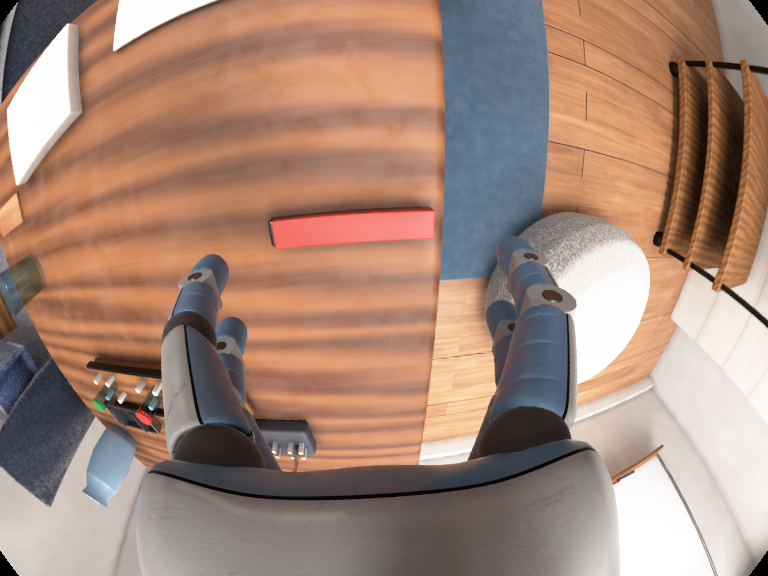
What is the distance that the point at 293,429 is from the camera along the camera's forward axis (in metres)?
0.336

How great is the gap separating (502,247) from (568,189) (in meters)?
1.189

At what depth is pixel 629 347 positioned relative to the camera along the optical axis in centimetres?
156.9

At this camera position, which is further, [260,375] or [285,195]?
[260,375]

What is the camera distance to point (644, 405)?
1.700 metres

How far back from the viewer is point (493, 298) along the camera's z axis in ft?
3.396

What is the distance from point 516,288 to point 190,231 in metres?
0.264

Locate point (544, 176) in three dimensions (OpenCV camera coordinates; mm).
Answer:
(635, -441, 923)

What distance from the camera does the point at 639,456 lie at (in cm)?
130.0

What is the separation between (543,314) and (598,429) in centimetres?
264.4

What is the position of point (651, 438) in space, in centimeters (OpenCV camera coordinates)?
(234.4, 131.9, 138.7)

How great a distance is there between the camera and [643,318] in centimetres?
143.3

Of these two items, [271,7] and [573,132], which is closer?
[271,7]

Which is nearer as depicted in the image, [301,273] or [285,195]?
[285,195]

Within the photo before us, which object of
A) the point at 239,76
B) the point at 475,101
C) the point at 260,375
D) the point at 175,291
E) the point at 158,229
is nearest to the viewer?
the point at 239,76

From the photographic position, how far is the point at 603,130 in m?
0.831

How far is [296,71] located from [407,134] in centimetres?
10.2

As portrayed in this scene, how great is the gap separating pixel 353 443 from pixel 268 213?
358mm

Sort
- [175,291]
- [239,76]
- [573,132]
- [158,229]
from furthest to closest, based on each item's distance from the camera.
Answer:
[573,132], [175,291], [158,229], [239,76]

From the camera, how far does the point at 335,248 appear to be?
0.780ft

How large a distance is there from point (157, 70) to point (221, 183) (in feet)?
0.451

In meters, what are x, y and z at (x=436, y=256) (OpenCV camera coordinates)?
(0.048, -0.029, 0.250)

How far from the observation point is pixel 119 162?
168mm
